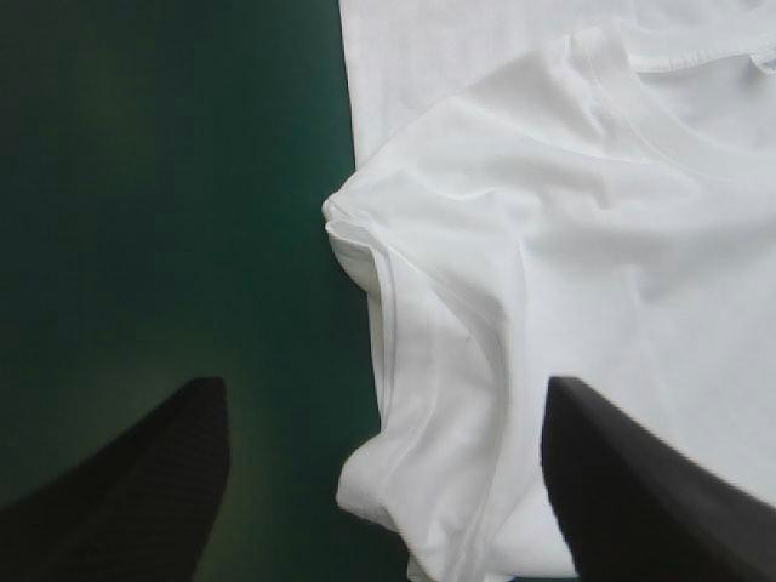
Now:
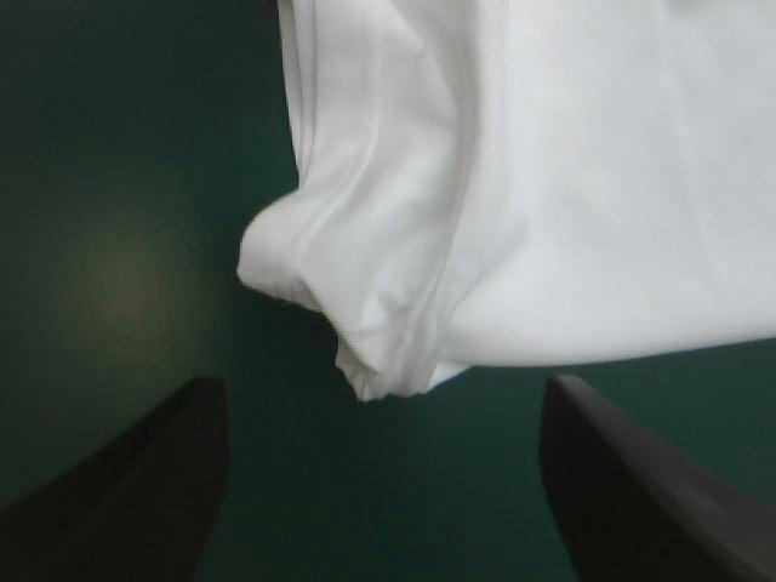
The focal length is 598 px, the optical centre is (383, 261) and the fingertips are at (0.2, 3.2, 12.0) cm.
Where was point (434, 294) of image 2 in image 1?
[481, 521]
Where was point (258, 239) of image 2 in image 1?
[353, 473]
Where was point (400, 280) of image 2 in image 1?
[455, 509]
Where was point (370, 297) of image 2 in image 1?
[433, 522]
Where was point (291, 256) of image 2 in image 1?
[377, 488]
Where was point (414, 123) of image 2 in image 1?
[463, 385]
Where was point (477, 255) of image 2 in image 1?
[511, 490]
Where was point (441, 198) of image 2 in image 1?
[484, 442]
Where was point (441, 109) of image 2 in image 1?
[482, 375]
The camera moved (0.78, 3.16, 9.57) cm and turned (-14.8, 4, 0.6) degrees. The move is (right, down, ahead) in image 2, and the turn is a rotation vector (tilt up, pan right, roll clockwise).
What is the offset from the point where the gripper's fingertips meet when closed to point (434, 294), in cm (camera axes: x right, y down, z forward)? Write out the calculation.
In image 1: (481, 521)
Lens distortion: small
Without the rotation = (481, 521) rotated by (14.8, -4, -0.6) degrees = (435, 350)
Parallax in y = 350 - 294 = 56 px
Pixels from centre = 350 - 261 = 89 px
Depth = (focal length · move down - pixels from centre · move ahead) / parallax = (598 · 3.16 - 89 · 9.57) / 56 = (1889.68 - 851.73) / 56 = 1037.95 / 56 = 18.5 cm
Right of the camera = (x - centre x) · depth / focal length = (434 - 383) · 18.5 / 598 = 1.6 cm
Down from the camera = (y - centre y) · depth / focal length = (294 - 261) · 18.5 / 598 = 1.0 cm
Offset = (right, down, depth) - fingertips = (1.6, 1.0, 18.5) - (0.2, 3.2, 12.0) = (1.4, -2.2, 6.5) cm
Would the fingertips close on that exact spot? no
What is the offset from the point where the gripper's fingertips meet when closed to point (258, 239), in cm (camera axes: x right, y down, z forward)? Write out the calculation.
In image 1: (353, 473)
Lens distortion: small
Without the rotation = (353, 473) rotated by (14.8, -4, -0.6) degrees = (315, 312)
Parallax in y = 312 - 239 = 73 px
Pixels from centre = 312 - 261 = 51 px
Depth = (focal length · move down - pixels from centre · move ahead) / parallax = (598 · 3.16 - 51 · 9.57) / 73 = (1889.68 - 488.07) / 73 = 1401.61 / 73 = 19.2 cm
Right of the camera = (x - centre x) · depth / focal length = (258 - 383) · 19.2 / 598 = -4.0 cm
Down from the camera = (y - centre y) · depth / focal length = (239 - 261) · 19.2 / 598 = -0.7 cm
Offset = (right, down, depth) - fingertips = (-4.0, -0.7, 19.2) - (0.2, 3.2, 12.0) = (-4.2, -3.9, 7.2) cm
Would the fingertips close on that exact spot? no
